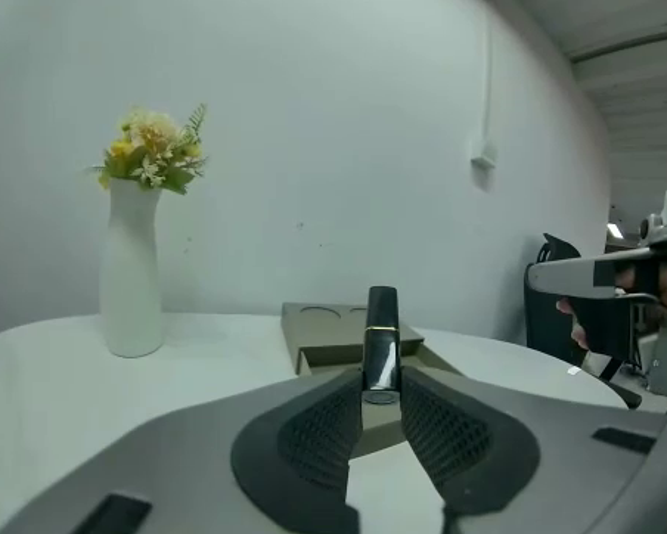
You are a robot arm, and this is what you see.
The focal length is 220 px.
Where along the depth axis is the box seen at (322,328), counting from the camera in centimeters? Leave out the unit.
40.0
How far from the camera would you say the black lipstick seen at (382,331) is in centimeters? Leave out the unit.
12.7
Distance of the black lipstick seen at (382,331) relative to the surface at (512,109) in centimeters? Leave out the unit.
108.8
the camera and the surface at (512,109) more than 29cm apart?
yes
